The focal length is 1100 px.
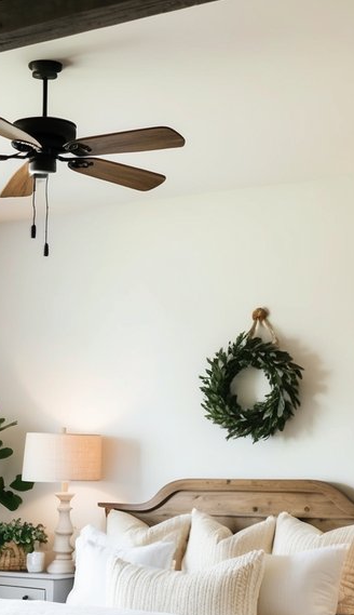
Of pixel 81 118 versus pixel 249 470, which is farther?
pixel 249 470

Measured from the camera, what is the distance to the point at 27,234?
675 cm

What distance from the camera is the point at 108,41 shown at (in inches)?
153

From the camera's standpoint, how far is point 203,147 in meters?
5.16

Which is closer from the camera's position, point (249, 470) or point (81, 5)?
point (81, 5)

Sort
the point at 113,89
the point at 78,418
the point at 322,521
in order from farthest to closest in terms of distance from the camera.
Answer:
the point at 78,418, the point at 322,521, the point at 113,89

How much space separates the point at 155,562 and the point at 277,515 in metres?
0.78

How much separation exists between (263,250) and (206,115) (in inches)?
49.8

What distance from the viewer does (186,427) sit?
596 centimetres

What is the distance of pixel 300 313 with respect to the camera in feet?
18.6

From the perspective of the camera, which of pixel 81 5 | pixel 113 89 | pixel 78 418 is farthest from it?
pixel 78 418

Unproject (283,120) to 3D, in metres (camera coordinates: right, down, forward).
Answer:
(0.44, -0.76, 4.77)

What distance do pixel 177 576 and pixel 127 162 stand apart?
196 cm

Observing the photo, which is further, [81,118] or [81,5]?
[81,118]

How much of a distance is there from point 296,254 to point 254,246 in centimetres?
24

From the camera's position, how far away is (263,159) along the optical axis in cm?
535

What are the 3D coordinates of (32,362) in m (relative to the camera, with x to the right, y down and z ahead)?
(-0.86, 0.33, 6.59)

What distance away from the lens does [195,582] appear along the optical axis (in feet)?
14.6

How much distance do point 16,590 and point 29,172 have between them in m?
2.57

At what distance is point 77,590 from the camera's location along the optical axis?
512 centimetres

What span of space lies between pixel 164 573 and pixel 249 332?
1.63m

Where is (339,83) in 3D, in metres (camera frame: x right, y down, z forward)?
(0.60, -0.82, 4.33)

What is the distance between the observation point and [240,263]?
19.3 ft
